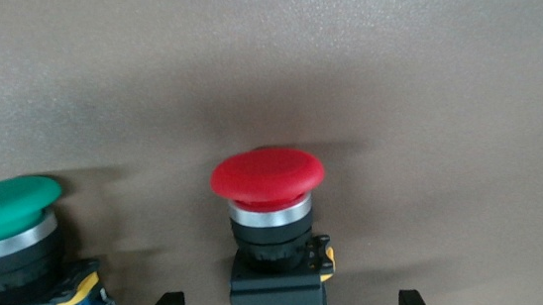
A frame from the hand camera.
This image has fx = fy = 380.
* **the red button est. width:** 1.5 in.
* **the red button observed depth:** 5.1 in.
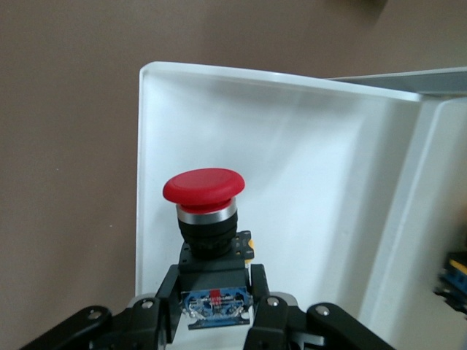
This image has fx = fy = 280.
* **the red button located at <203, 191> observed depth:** 5.1 in.
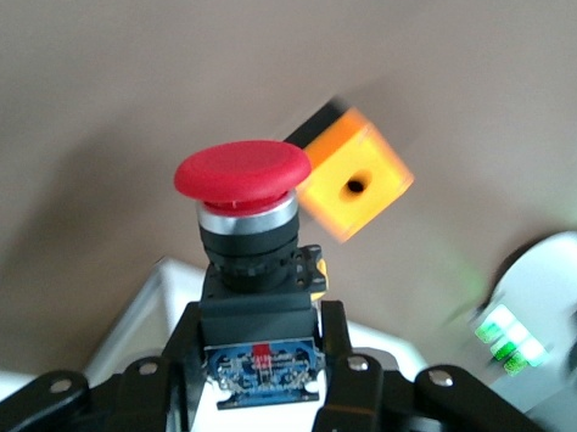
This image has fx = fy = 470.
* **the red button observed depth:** 5.2 in.
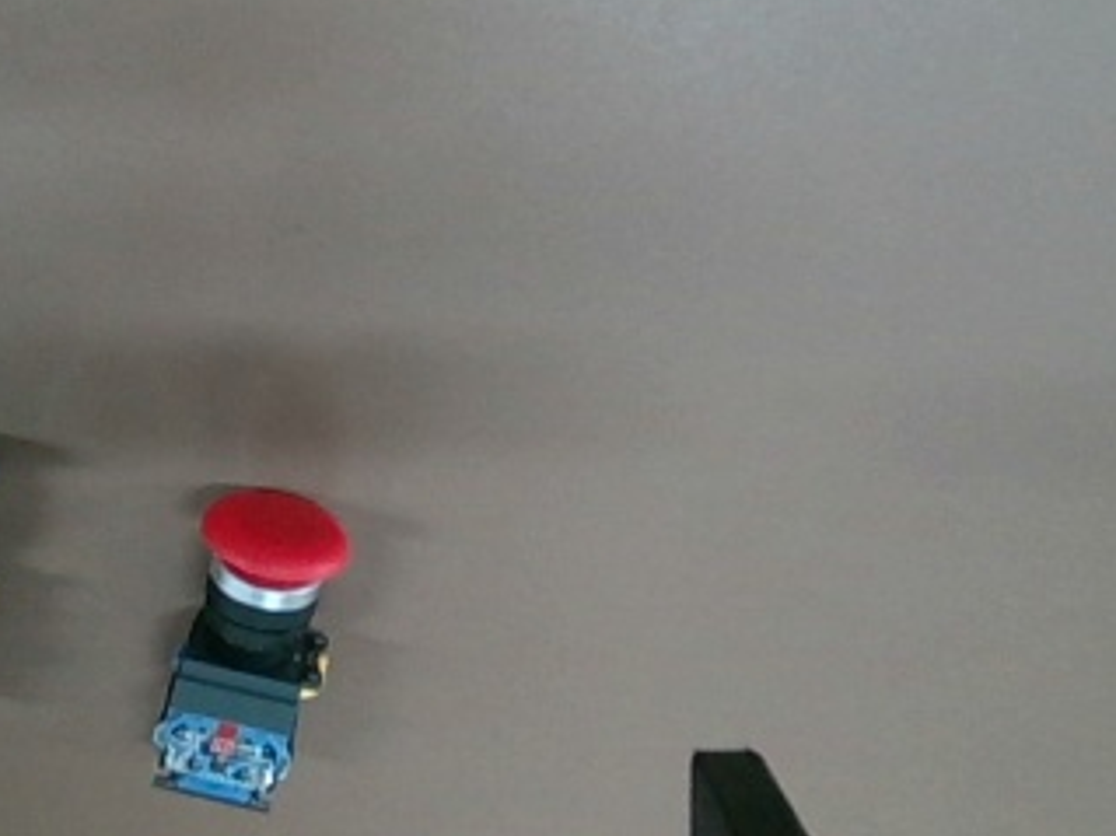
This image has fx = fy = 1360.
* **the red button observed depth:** 13.6 in.
